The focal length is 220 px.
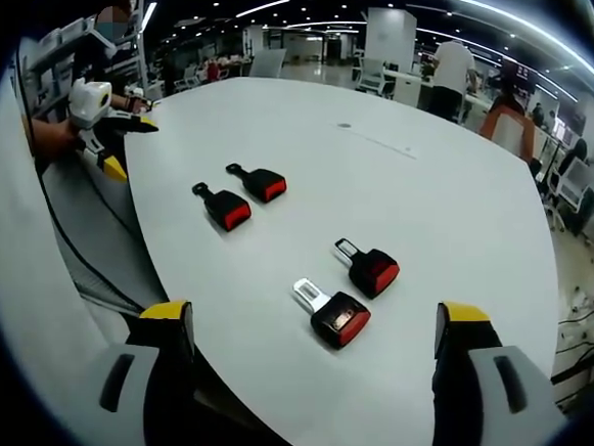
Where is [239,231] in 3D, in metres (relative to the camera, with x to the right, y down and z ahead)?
(-0.087, 0.014, 0.322)

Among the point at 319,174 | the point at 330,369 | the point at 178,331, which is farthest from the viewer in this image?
the point at 319,174

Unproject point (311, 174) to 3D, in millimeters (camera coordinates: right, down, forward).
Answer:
(29, -100, 439)

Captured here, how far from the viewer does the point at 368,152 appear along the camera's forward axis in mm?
523

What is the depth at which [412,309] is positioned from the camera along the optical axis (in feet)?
0.738

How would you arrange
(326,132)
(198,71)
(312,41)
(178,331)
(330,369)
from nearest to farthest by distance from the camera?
(178,331)
(330,369)
(326,132)
(198,71)
(312,41)

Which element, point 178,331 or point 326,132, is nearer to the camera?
point 178,331

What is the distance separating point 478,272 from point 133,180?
0.761m

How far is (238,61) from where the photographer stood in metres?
3.380

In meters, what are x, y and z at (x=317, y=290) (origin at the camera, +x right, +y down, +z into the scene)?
(0.024, 0.081, 0.253)

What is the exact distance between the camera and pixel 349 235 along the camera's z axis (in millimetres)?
317

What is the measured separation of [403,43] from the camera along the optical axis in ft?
10.808

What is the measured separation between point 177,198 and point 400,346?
43.8cm

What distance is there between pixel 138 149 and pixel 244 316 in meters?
0.708

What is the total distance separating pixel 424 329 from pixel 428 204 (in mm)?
263

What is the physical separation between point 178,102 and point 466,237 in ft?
5.074

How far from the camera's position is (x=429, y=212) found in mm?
356

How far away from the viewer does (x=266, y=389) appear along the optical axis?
0.166 meters

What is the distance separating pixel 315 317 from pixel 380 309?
3.26 inches

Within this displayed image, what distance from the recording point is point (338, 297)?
22.1 centimetres

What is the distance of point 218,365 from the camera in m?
0.181

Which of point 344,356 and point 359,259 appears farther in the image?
point 359,259

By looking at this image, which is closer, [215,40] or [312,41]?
[215,40]
